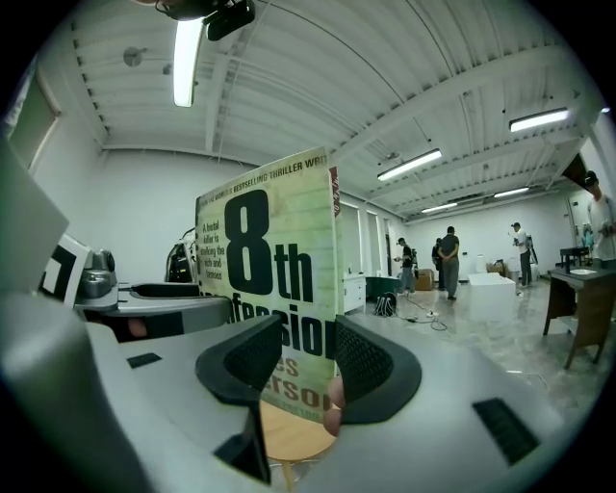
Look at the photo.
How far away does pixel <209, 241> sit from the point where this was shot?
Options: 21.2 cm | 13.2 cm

13.2 cm

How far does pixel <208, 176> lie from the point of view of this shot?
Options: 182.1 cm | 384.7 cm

182.1 cm

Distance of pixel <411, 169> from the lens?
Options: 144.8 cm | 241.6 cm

241.6 cm

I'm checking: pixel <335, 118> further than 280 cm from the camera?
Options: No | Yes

No

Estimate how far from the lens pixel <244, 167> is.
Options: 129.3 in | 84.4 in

84.4 in

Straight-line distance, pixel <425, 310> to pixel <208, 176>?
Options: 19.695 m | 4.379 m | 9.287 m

4.379 m

